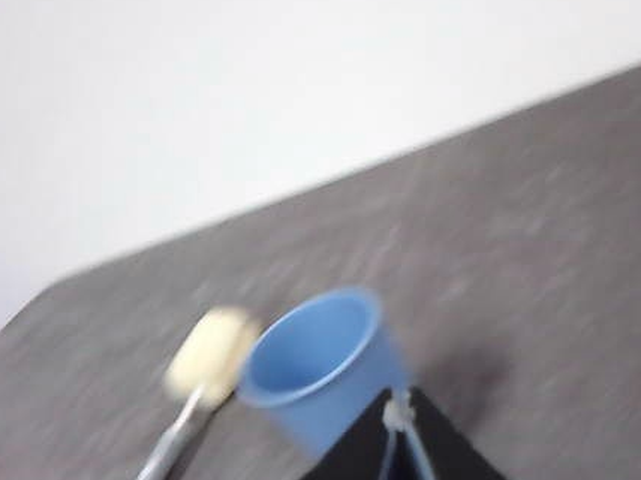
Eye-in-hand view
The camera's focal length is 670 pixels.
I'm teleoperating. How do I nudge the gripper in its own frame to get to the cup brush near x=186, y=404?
164 mm to the left, 209 mm down, 334 mm forward.
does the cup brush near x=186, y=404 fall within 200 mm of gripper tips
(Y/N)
N.
